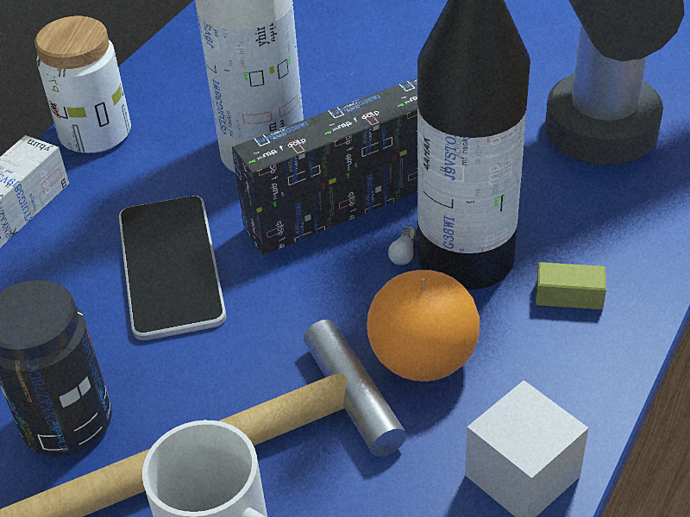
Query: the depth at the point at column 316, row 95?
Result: Approx. 106.0 cm
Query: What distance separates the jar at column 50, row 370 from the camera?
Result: Approx. 71.7 cm
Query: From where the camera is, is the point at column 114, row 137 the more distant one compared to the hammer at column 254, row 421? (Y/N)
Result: Y
